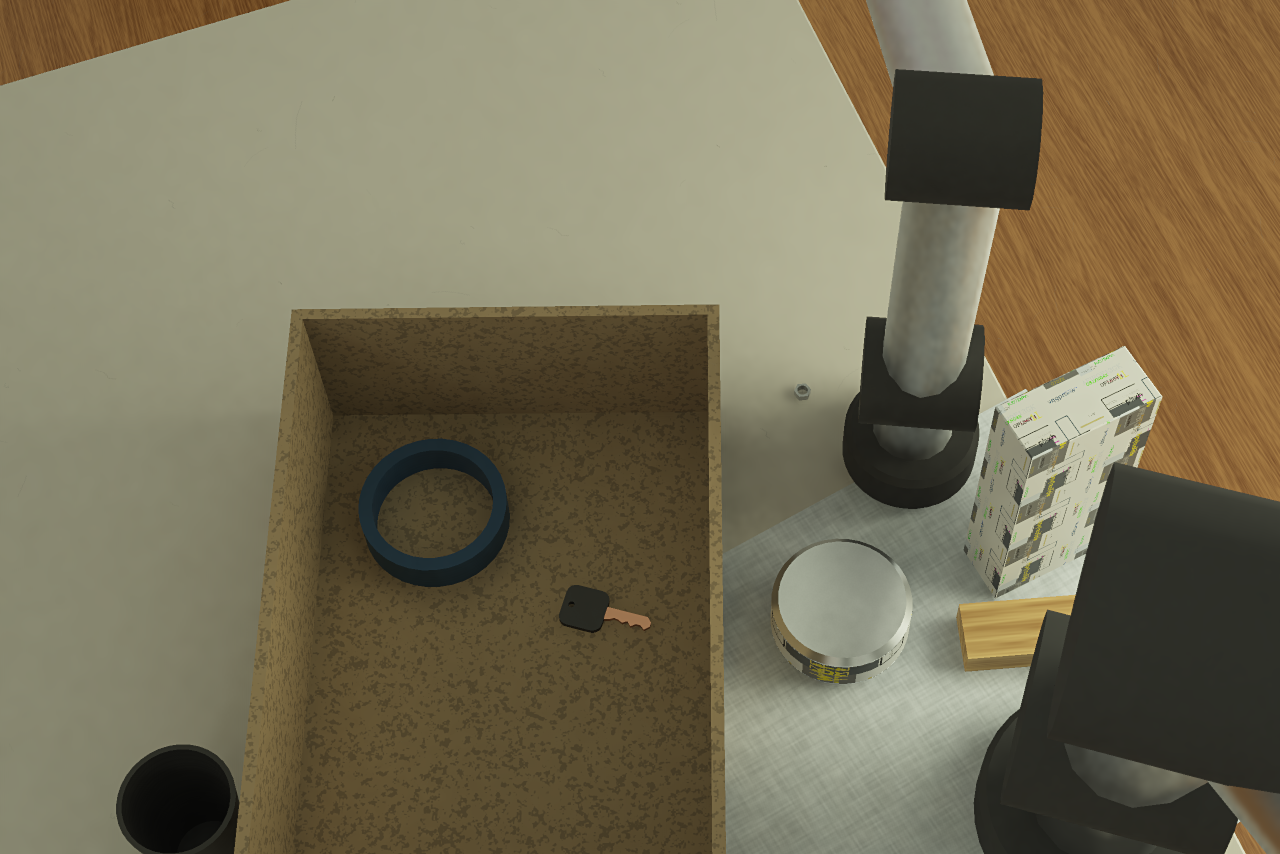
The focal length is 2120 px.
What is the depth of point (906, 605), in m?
1.273
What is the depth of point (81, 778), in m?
1.275
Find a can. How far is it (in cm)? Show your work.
Location: (841, 611)
Edge pixels: (842, 539), (842, 683)
Size in the image = 683 - 539 = 144 px
Actual size ≈ 8.8 cm
Distance from the camera = focal length · actual size / size in the image = 2120 · 8.8 / 144 = 129.6 cm
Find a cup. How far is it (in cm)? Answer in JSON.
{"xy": [179, 803], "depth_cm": 122.6}
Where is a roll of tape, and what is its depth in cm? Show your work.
Location: (416, 463)
Edge pixels: (365, 535), (505, 489)
Size in the image = √((505 - 365)² + (535 - 489)²) = 147 px
Actual size ≈ 9.1 cm
Distance from the camera = focal length · actual size / size in the image = 2120 · 9.1 / 147 = 131.2 cm
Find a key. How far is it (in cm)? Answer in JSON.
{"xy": [594, 611], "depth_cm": 131.0}
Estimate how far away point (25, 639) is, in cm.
132.1
